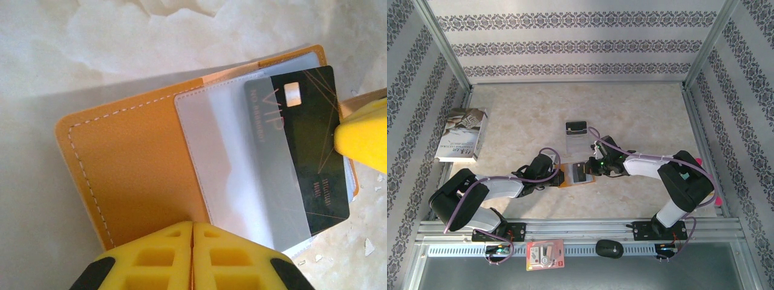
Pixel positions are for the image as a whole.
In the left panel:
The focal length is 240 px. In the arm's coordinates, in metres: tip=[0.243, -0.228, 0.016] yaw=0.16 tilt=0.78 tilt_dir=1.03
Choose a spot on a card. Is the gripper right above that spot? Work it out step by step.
Card: at (308, 157)
Where the gripper would land: (183, 230)
Error right in the picture ≈ 0.064 m
Error up in the picture ≈ 0.032 m
Picture right, in the arm's axes = (cos(yaw), sin(yaw)) = (cos(0.16), sin(0.16)) = (0.987, 0.159)
Picture up, in the arm's axes = (-sin(yaw), cos(yaw)) = (-0.159, 0.987)
Move = error right × picture right + error up × picture up = 0.064 × (0.987, 0.159) + 0.032 × (-0.159, 0.987) = (0.058, 0.042) m
Target = tip + move = (0.243, -0.228) + (0.058, 0.042) = (0.301, -0.186) m
Length of the move = √(0.058² + 0.042²) = 0.072 m
Lined up (within 0.02 m)? 0.072 ≥ 0.02, so no
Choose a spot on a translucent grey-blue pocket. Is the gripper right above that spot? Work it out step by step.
Translucent grey-blue pocket: at (242, 157)
Where the gripper would land: (183, 230)
Error right in the picture ≈ 0.023 m
Error up in the picture ≈ 0.031 m
Picture right, in the arm's axes = (cos(yaw), sin(yaw)) = (cos(0.16), sin(0.16)) = (0.987, 0.159)
Picture up, in the arm's axes = (-sin(yaw), cos(yaw)) = (-0.159, 0.987)
Move = error right × picture right + error up × picture up = 0.023 × (0.987, 0.159) + 0.031 × (-0.159, 0.987) = (0.018, 0.034) m
Target = tip + move = (0.243, -0.228) + (0.018, 0.034) = (0.261, -0.194) m
Length of the move = √(0.018² + 0.034²) = 0.038 m
Lined up (within 0.02 m)? 0.038 ≥ 0.02, so no
